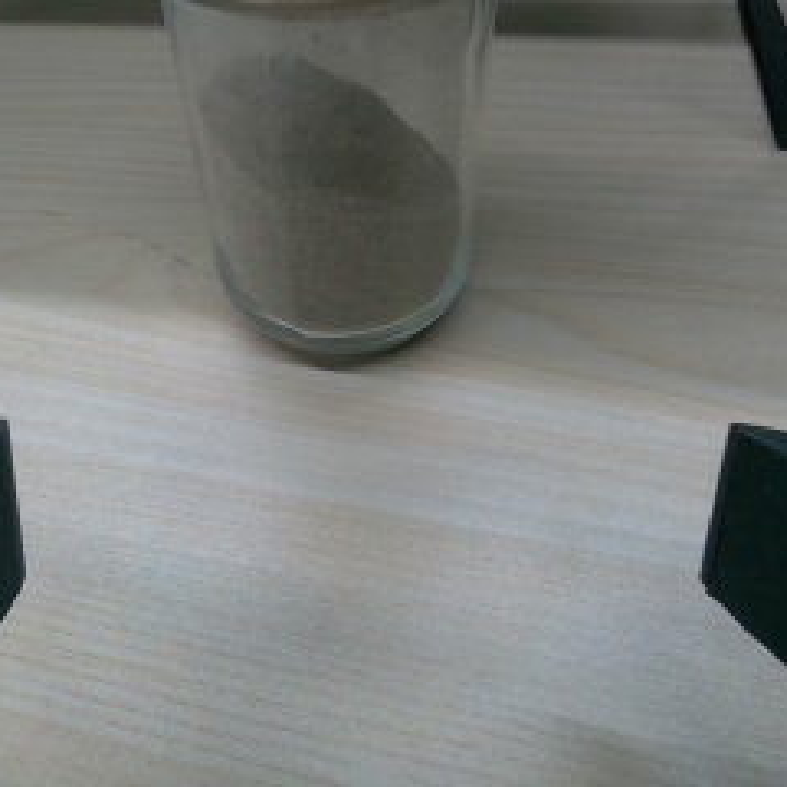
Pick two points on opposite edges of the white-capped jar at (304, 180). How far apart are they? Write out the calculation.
Physical span ≈ 6.6 cm
Opposite edges: (204, 180), (473, 180)
Apparent span = 473 − 204 = 269 px
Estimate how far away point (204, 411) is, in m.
0.187
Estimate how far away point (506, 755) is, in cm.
12.7
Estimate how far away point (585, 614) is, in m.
0.143
